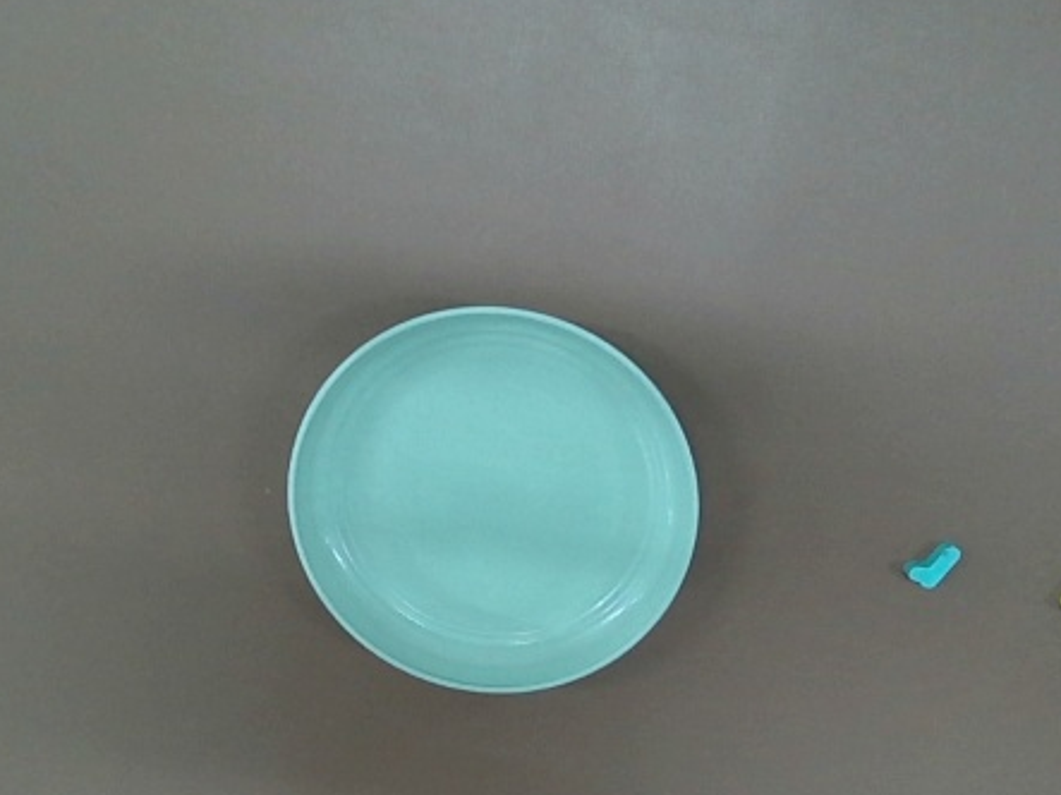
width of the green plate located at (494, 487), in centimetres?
About 19.5 centimetres.
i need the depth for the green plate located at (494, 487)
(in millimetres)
461 millimetres from the camera.
